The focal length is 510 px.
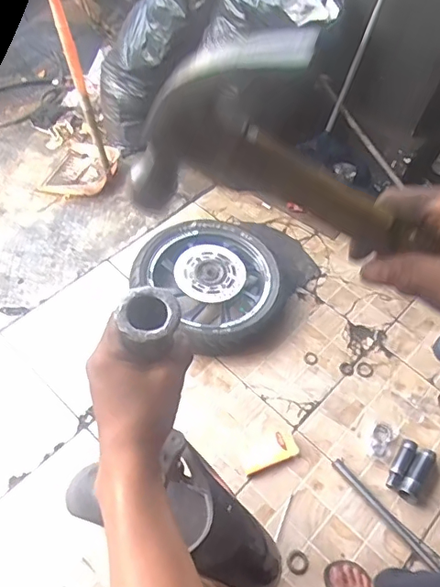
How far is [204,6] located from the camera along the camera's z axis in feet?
5.163

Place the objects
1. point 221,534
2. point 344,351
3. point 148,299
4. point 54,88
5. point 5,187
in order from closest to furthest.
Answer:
1. point 148,299
2. point 221,534
3. point 344,351
4. point 5,187
5. point 54,88

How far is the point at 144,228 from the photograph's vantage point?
5.864 ft

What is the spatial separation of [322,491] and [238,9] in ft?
4.574

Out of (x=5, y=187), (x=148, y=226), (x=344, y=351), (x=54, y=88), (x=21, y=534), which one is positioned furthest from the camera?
(x=54, y=88)

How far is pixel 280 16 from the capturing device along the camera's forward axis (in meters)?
1.490

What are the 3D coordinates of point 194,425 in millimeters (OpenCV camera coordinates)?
(-69, 363, 1396)

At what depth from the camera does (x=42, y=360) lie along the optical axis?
1.483 m

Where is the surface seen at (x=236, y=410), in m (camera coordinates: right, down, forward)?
(0.048, 0.335, 1.451)

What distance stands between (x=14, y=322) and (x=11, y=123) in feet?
3.748

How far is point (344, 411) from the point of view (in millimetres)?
1480

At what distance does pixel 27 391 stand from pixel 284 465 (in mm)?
742

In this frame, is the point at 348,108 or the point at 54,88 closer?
the point at 348,108

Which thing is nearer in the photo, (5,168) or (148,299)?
(148,299)

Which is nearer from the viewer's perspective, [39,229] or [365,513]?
[365,513]

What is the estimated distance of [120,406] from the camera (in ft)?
1.276

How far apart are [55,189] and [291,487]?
137.2 cm

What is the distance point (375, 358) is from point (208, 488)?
79.5cm

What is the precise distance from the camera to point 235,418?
143.3 cm

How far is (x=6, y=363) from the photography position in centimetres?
146.4

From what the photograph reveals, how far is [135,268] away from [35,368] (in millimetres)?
421

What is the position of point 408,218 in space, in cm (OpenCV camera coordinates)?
(11.0, -4.4, 29.9)

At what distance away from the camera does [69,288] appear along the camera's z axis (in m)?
1.640
